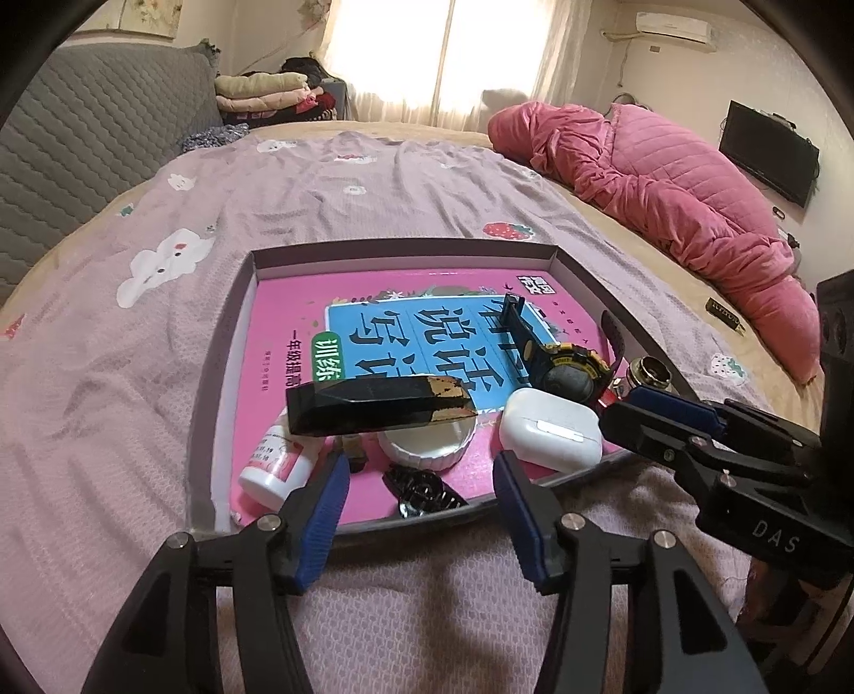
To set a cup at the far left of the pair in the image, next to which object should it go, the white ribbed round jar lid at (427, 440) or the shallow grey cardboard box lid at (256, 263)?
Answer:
the shallow grey cardboard box lid
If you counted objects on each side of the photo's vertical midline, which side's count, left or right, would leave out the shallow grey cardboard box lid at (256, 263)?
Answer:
right
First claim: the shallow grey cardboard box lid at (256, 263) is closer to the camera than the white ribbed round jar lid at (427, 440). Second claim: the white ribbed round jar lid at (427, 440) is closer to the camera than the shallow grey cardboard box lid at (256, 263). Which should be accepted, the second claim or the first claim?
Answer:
the second claim
